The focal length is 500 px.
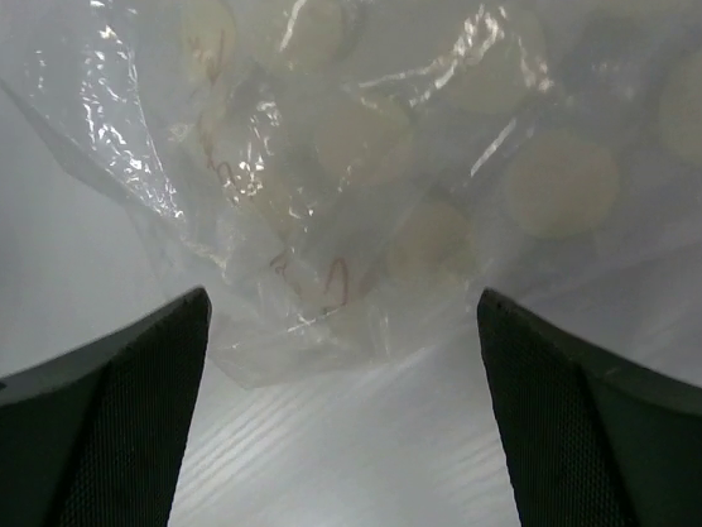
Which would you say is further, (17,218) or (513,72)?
(17,218)

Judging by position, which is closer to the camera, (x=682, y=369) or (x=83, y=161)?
(x=682, y=369)

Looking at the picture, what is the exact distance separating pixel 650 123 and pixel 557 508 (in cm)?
10.1

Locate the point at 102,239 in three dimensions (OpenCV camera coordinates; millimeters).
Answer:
(-114, -11, 223)

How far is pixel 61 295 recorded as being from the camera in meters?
0.243

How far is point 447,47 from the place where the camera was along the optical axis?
150 mm

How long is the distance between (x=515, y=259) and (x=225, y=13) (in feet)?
0.434

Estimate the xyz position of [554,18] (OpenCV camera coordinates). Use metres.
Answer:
(0.056, -0.068, 0.137)

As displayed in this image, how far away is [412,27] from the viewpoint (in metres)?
0.153

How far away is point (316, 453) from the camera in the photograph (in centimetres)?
19.3

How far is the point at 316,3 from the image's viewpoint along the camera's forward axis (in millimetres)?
161

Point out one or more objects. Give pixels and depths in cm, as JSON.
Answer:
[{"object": "bag", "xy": [350, 153], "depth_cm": 16.7}]

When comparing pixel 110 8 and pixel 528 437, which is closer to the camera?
pixel 528 437

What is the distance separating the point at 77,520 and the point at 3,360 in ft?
0.822

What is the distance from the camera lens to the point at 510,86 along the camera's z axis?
0.473 ft

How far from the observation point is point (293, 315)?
18.7 cm

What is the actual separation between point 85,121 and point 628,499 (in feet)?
0.755

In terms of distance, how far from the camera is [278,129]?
0.175m
